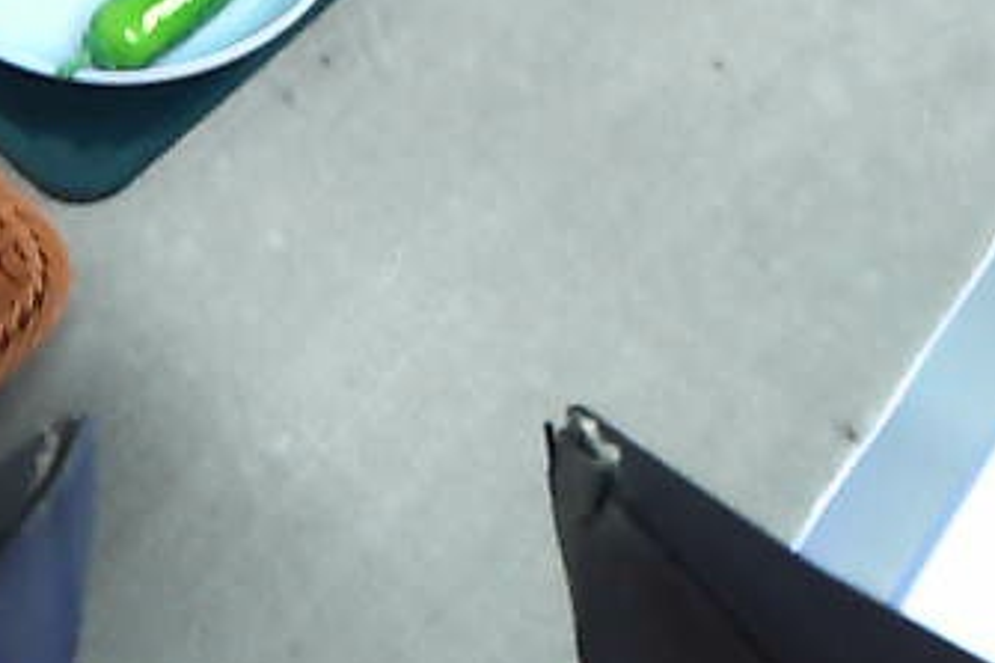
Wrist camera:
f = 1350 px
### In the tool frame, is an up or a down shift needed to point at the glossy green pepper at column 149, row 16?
down

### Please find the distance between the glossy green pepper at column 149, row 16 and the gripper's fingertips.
about 427 mm

